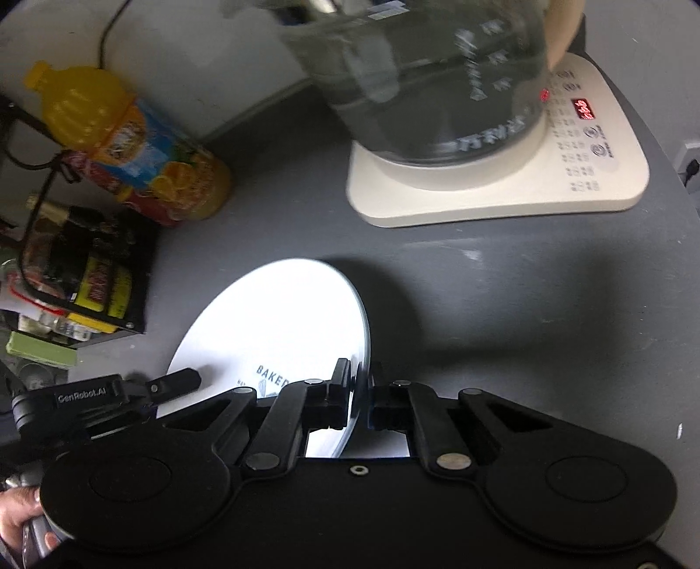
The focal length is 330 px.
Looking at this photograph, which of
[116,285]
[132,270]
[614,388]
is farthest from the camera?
[132,270]

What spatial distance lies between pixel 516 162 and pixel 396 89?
8.9 cm

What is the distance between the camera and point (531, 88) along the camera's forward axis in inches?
4.91

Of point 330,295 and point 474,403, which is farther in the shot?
point 330,295

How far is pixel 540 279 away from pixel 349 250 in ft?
0.454

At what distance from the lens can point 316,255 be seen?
0.258 meters

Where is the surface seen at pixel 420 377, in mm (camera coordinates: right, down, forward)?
(38, 55, 194)

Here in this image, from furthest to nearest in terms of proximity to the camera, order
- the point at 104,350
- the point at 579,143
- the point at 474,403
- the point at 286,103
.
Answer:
the point at 104,350 → the point at 286,103 → the point at 579,143 → the point at 474,403

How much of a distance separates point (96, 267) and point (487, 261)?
0.420 m

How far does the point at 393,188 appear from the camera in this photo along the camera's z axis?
21.5 centimetres

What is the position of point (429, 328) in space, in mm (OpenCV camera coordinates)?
(45, 25, 202)

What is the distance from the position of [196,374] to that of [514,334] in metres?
0.206

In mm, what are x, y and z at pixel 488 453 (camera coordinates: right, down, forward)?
(29, 38, 63)

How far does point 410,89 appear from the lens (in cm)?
12.8

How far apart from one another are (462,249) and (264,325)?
0.450 feet

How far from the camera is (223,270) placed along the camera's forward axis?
30.6cm

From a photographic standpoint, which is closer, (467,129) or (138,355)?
(467,129)

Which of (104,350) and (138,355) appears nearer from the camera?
(138,355)

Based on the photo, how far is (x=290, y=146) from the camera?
321mm

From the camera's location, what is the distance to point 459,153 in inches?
6.28

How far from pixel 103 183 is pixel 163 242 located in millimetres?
126

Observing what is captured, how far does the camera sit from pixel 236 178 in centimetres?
34.8

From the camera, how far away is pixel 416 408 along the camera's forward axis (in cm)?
8.2
